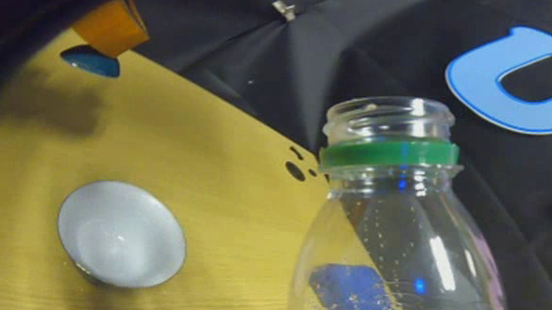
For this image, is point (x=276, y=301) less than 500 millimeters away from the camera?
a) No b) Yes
b) Yes
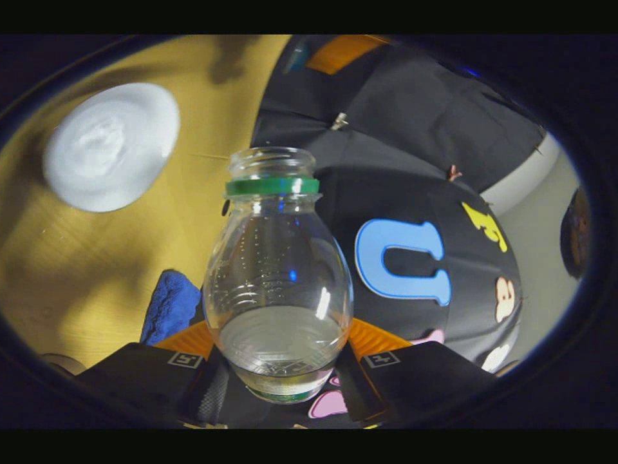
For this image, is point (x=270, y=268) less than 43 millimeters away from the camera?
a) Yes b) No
b) No
